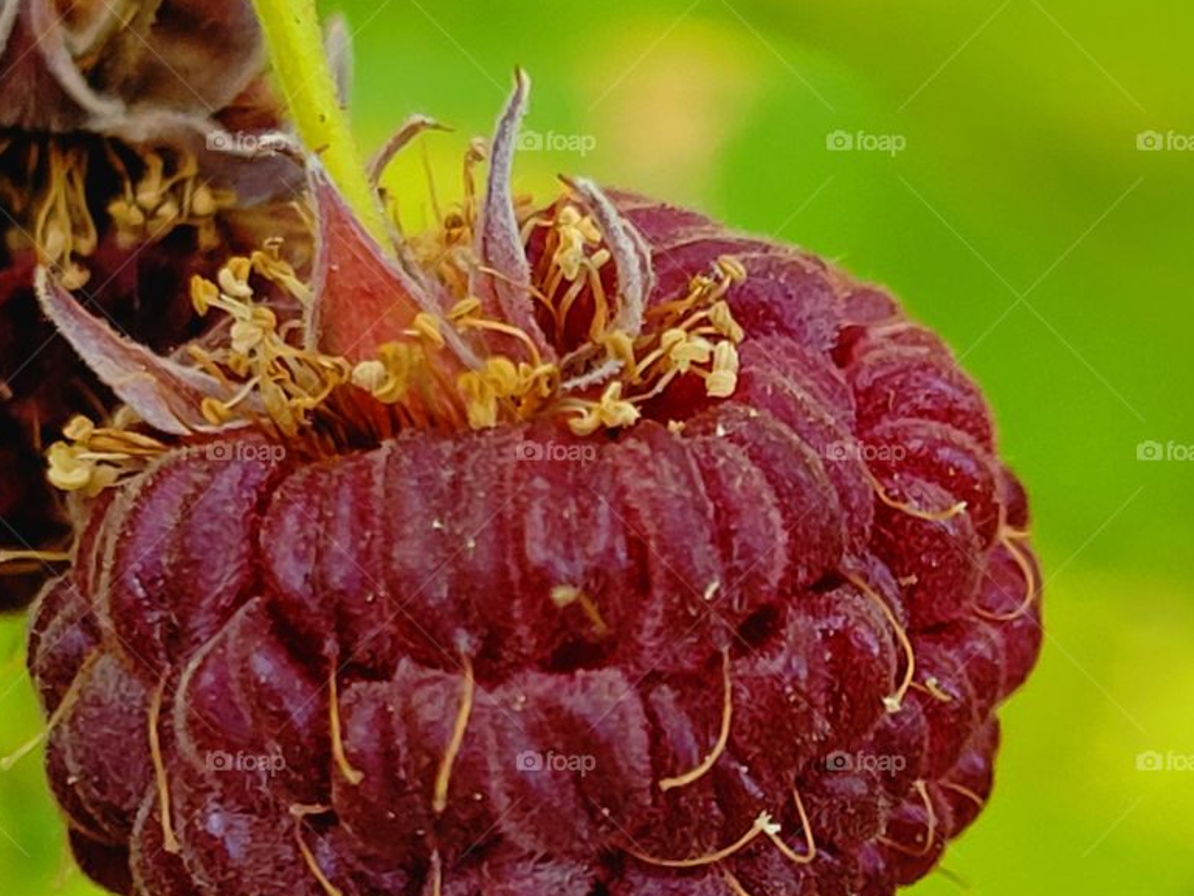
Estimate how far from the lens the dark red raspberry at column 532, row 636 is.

5.3 cm

